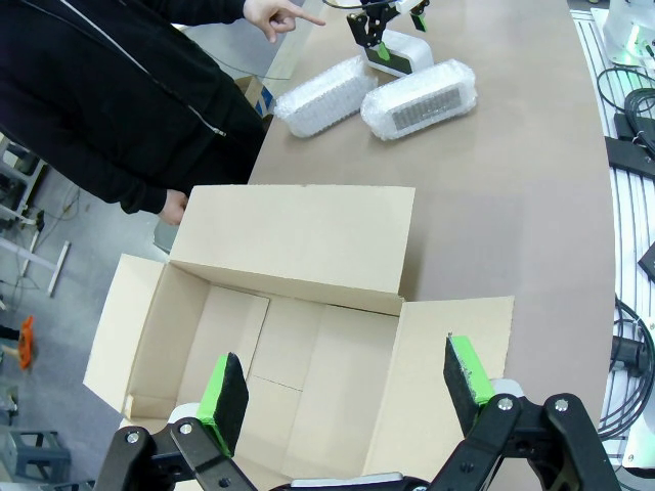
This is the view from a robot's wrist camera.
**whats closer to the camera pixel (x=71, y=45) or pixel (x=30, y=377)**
Pixel (x=71, y=45), by the look of it.

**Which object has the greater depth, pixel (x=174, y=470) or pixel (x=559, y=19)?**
Farther: pixel (x=559, y=19)

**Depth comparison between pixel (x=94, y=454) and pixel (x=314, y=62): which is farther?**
Pixel (x=94, y=454), it's more distant.

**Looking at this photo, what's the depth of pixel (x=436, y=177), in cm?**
Looks like 51.2 cm.

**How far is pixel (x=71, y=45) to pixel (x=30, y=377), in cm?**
approx 319.8 cm

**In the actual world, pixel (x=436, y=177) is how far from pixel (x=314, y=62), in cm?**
Around 40.4 cm, point to point.

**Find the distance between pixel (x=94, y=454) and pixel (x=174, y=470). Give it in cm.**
Somewhere around 251.5 cm.

